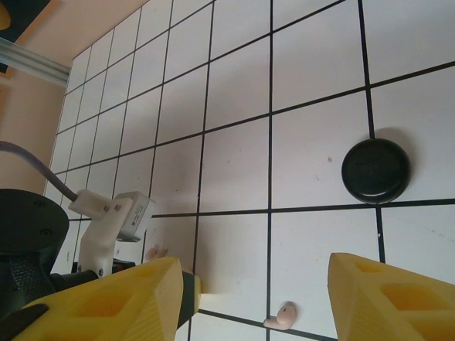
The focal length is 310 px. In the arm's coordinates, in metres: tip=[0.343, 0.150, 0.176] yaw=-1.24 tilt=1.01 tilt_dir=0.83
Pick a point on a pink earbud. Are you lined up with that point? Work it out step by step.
Pink earbud: at (280, 318)
Going straight down, the gripper lands at: (397, 273)
Error right in the picture ≈ -0.096 m
Error up in the picture ≈ -0.033 m
Picture right, in the arm's axes = (cos(yaw), sin(yaw)) = (cos(-1.24), sin(-1.24)) = (0.325, -0.946)
Picture up, in the arm's axes = (-sin(yaw), cos(yaw)) = (0.946, 0.325)
Move = error right × picture right + error up × picture up = -0.096 × (0.325, -0.946) + (-0.033) × (0.946, 0.325) = (-0.062, 0.080) m
Target = tip + move = (0.343, 0.150) + (-0.062, 0.080) = (0.281, 0.230) m
Distance to move = √((-0.062)² + 0.080²) = 0.101 m
Lined up (within 0.02 m)? 0.101 ≥ 0.02, so no
